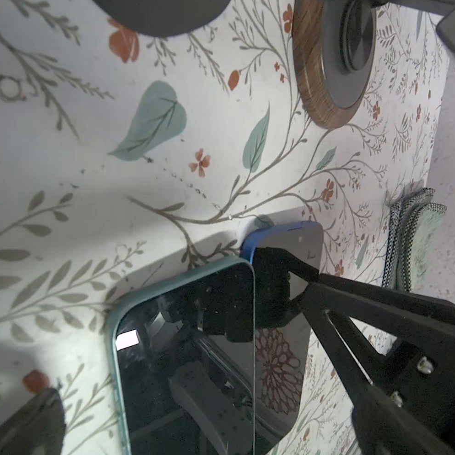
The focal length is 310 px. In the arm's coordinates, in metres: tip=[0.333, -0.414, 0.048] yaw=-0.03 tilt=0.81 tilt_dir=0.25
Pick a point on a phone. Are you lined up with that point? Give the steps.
Phone: pixel (182, 325)
Where the gripper would land if lowered vertically: (163, 358)
Offset right in the picture ≈ 0.009 m
Offset up in the picture ≈ 0.008 m
Picture right, in the arm's axes = (cos(yaw), sin(yaw)) = (cos(-0.03), sin(-0.03)) = (1.000, -0.030)
Picture up, in the arm's axes = (-sin(yaw), cos(yaw)) = (0.030, 1.000)
Move = offset right · picture right + offset up · picture up = 0.009 · (1.000, -0.030) + 0.008 · (0.030, 1.000) = (0.009, 0.008) m
Target = tip + move = (0.333, -0.414) + (0.009, 0.008) = (0.342, -0.406) m
Length of the move = √(0.009² + 0.008²) = 0.012 m
Lined up (within 0.02 m)? 0.012 < 0.02, so yes
